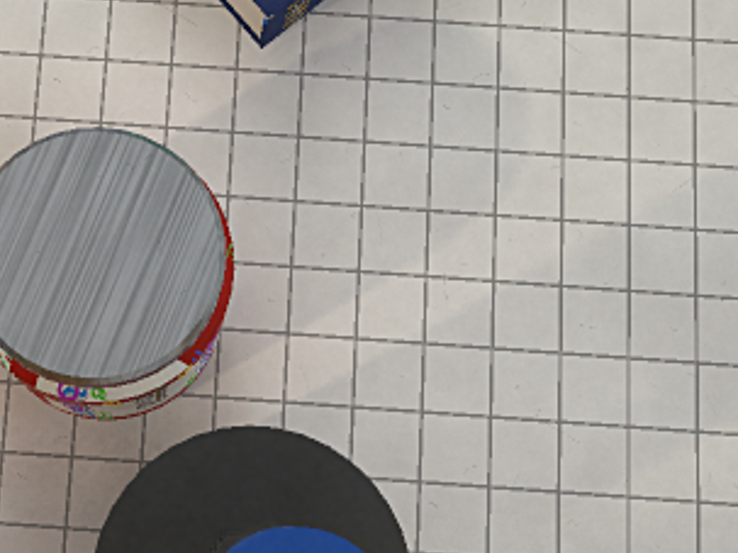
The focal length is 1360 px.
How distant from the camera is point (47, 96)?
0.521 metres

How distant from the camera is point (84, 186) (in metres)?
0.408

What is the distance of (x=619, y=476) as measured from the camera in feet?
1.733

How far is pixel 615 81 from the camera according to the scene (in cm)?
55.6

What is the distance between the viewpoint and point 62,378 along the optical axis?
1.306ft

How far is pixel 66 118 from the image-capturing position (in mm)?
521

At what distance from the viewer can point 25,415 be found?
19.63 inches

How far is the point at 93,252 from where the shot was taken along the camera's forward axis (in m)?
0.405

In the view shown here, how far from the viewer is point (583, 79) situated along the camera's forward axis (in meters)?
0.554
